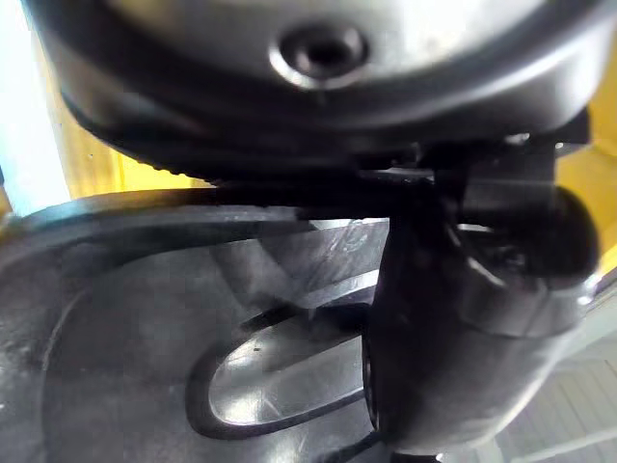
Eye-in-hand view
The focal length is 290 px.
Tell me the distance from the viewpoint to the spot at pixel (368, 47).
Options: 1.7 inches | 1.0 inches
1.7 inches

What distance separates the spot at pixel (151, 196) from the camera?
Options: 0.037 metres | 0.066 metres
0.066 metres

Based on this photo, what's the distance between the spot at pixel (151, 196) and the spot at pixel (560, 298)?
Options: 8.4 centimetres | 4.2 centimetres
8.4 centimetres

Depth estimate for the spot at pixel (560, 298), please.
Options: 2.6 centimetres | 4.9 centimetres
4.9 centimetres

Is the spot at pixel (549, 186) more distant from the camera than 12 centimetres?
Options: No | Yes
No

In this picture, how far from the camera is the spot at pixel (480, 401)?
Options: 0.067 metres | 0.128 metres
0.067 metres

